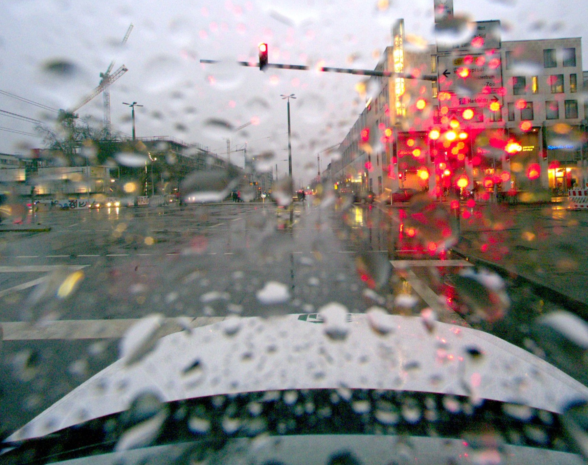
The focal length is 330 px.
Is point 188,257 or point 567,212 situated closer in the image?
point 188,257

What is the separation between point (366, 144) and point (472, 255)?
50.1m

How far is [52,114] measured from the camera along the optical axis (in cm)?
1167

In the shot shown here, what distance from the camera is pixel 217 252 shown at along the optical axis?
820 centimetres

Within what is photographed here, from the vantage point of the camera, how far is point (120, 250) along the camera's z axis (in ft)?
28.6

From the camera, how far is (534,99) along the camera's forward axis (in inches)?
351

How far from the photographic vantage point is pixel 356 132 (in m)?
53.7

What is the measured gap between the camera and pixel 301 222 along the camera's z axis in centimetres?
1912

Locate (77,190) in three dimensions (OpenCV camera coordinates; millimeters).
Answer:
(-43385, -8702, 70021)

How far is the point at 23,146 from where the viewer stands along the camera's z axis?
11514 millimetres

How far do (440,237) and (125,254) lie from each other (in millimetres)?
8736

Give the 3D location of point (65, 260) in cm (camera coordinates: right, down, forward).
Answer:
(-469, 51, 736)

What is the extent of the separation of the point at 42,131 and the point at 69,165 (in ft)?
281

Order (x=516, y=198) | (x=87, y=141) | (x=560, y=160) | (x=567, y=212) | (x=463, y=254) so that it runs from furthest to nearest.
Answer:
(x=87, y=141), (x=560, y=160), (x=516, y=198), (x=567, y=212), (x=463, y=254)

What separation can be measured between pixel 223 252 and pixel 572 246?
8.16 m

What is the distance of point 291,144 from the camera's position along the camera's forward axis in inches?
1772

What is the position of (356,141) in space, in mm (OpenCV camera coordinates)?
(10913, -15437, 54050)

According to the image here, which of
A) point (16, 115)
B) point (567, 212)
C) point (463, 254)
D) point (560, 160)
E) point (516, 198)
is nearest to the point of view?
point (463, 254)

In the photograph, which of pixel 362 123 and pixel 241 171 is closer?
pixel 241 171

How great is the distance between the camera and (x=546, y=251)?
22.3ft

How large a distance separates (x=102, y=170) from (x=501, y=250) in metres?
81.3

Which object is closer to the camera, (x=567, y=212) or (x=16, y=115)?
(x=16, y=115)

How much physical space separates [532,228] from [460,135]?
4077 centimetres
